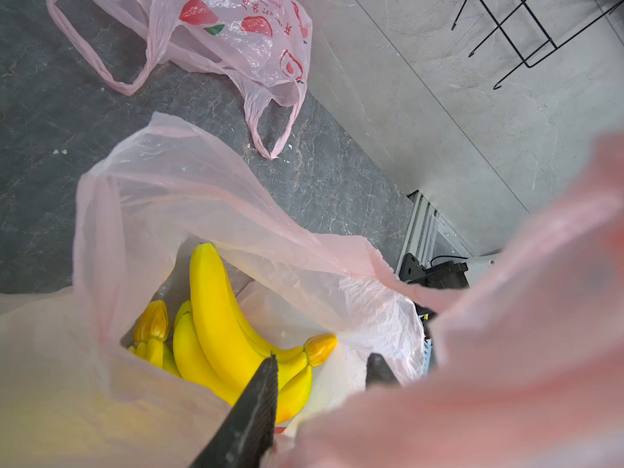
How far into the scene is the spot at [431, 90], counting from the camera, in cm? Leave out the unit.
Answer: 56.4
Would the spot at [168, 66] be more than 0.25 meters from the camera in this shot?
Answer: yes
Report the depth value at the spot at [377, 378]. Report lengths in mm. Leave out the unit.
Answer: 83
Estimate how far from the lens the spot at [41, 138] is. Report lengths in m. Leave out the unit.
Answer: 0.306
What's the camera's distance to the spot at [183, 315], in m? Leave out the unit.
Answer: 0.273
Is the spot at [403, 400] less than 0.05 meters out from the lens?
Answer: no
